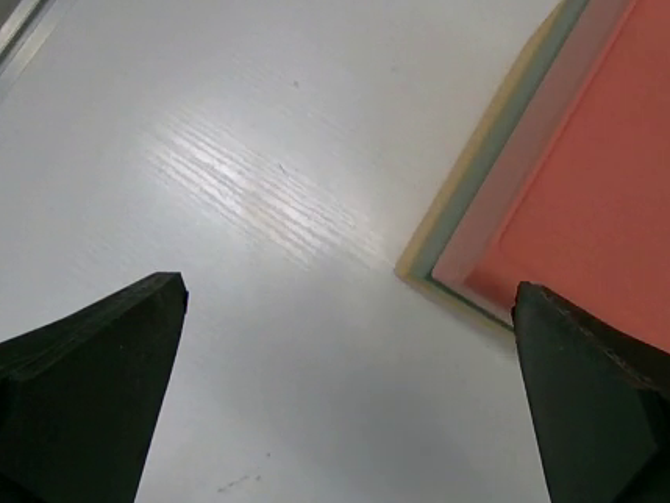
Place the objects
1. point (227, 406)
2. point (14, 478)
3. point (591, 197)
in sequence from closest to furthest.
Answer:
1. point (14, 478)
2. point (591, 197)
3. point (227, 406)

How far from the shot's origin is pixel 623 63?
18.3 cm

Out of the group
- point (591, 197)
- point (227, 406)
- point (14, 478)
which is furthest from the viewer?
point (227, 406)

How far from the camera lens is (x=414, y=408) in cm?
39.8

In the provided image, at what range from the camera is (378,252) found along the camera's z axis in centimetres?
40.0

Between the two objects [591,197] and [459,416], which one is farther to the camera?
[459,416]

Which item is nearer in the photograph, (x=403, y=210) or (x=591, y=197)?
(x=591, y=197)

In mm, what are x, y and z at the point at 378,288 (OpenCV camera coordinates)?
(29, 24, 400)

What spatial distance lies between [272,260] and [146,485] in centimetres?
16.0

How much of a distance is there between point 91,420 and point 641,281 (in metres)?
0.15

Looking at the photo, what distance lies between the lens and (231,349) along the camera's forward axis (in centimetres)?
39.7

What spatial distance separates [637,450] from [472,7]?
382mm

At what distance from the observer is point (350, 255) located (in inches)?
15.74

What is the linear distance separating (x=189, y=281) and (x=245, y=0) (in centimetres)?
18.9

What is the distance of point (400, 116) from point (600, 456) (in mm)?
333

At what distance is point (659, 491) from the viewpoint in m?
0.07

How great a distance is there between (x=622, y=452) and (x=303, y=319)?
0.32 metres

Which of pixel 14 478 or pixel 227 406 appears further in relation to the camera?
pixel 227 406

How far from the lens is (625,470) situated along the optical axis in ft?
0.28

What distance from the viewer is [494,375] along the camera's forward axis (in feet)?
1.31

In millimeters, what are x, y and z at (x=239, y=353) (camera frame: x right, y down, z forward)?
(-60, 65, 397)

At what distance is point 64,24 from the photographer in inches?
15.79

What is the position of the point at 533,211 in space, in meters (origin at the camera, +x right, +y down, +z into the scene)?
(0.060, -0.012, 0.180)
